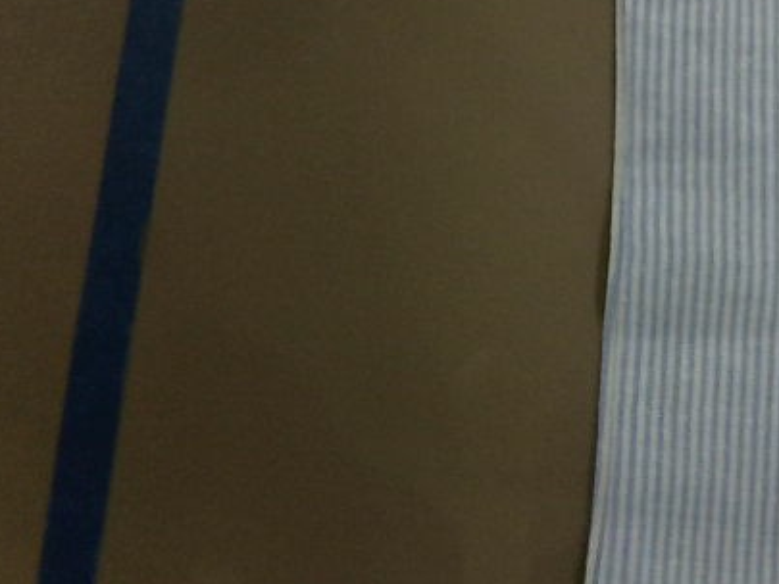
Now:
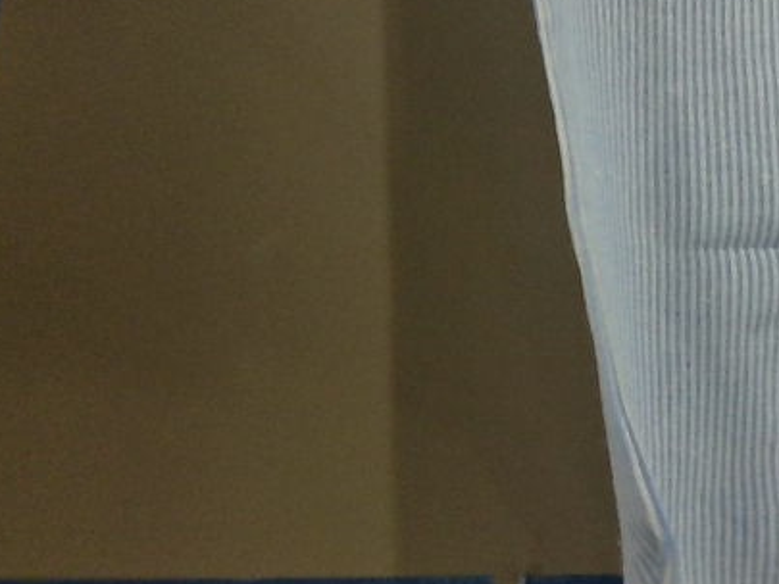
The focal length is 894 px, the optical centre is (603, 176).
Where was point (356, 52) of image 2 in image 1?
[568, 101]
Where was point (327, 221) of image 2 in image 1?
[534, 304]
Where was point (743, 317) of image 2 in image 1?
out of view
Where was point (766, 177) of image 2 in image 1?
out of view
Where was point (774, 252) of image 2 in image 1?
out of view
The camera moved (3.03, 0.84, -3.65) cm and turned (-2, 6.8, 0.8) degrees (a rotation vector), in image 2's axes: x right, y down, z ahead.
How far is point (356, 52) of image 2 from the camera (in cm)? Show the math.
Same point in image 1: (568, 101)
Lens distortion: small
With the camera's turn undone = (568, 101) rotated by (2, -6.8, -0.8) degrees = (459, 70)
Shift in x = 459 - 356 = 103 px
Pixels from centre = 459 - 603 = -144 px
Depth = (focal length * move right - pixels from centre * move ahead) / shift = (894 * 3.03 - (-144) * (-3.65)) / 103 = (2708.82 - 525.6) / 103 = 2183.22 / 103 = 21.2 cm
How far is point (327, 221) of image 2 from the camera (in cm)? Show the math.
Same point in image 1: (534, 304)
Lens distortion: small
With the camera's turn undone = (534, 304) rotated by (2, -6.8, -0.8) degrees = (428, 276)
Shift in x = 428 - 327 = 101 px
Pixels from centre = 428 - 603 = -175 px
Depth = (focal length * move right - pixels from centre * move ahead) / shift = (894 * 3.03 - (-175) * (-3.65)) / 101 = (2708.82 - 638.75) / 101 = 2070.07 / 101 = 20.5 cm
